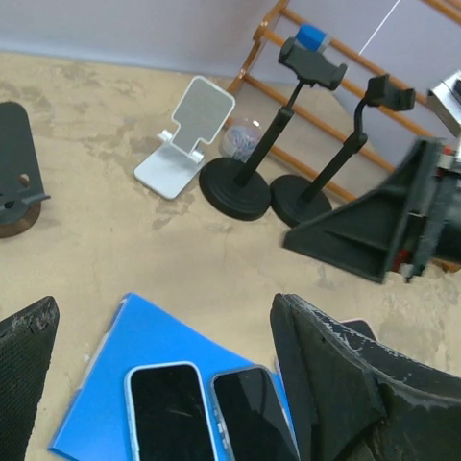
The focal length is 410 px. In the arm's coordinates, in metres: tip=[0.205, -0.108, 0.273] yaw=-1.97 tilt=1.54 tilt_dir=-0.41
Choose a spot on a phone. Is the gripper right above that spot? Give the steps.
Phone: at (169, 422)
Spot straight below the gripper: (66, 458)
Error right in the image ≈ 0.080 m
Error up in the image ≈ 0.032 m
Image right, in the arm's axes = (cos(yaw), sin(yaw)) = (cos(-1.97), sin(-1.97)) = (-0.389, -0.921)
Image up, in the arm's axes = (-sin(yaw), cos(yaw)) = (0.921, -0.389)
Move = error right * image right + error up * image up = 0.080 * (-0.389, -0.921) + 0.032 * (0.921, -0.389) = (-0.002, -0.086) m
New position = tip + move = (0.205, -0.108) + (-0.002, -0.086) = (0.203, -0.194) m
Distance to move = sqrt((-0.002)^2 + (-0.086)^2) = 0.086 m
Lined up (within 0.02 m)? 0.086 >= 0.02, so no
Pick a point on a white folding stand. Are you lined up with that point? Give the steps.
White folding stand: at (169, 168)
Spot straight below the gripper: (66, 458)
Error right in the image ≈ 0.067 m
Error up in the image ≈ 0.367 m
Image right, in the arm's axes = (cos(yaw), sin(yaw)) = (cos(-1.97), sin(-1.97)) = (-0.389, -0.921)
Image up, in the arm's axes = (-sin(yaw), cos(yaw)) = (0.921, -0.389)
Move = error right * image right + error up * image up = 0.067 * (-0.389, -0.921) + 0.367 * (0.921, -0.389) = (0.312, -0.204) m
New position = tip + move = (0.205, -0.108) + (0.312, -0.204) = (0.517, -0.312) m
Distance to move = sqrt(0.312^2 + (-0.204)^2) = 0.373 m
Lined up (within 0.02 m)? 0.373 >= 0.02, so no
